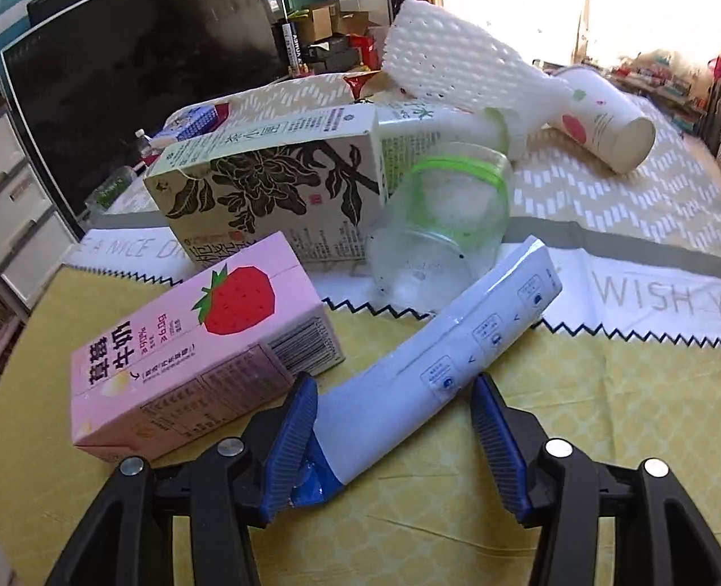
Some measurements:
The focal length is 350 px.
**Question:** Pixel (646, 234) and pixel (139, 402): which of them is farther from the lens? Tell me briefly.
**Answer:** I think pixel (646, 234).

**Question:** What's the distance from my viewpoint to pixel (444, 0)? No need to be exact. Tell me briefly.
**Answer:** It's about 199 centimetres away.

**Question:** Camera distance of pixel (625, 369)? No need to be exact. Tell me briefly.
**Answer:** Close to 12 centimetres.

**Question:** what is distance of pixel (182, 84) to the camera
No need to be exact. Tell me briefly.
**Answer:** The camera is 134 centimetres from pixel (182, 84).

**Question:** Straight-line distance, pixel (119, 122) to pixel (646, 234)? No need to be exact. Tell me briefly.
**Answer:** That's roughly 180 centimetres.

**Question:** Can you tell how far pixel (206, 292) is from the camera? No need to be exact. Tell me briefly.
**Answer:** 14 centimetres from the camera.

